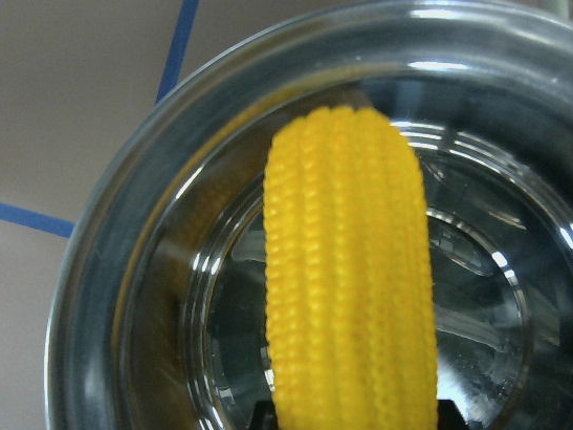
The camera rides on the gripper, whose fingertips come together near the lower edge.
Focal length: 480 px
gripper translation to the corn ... Left: 0.1 inches / up: 1.5 inches / back: 0.8 inches.
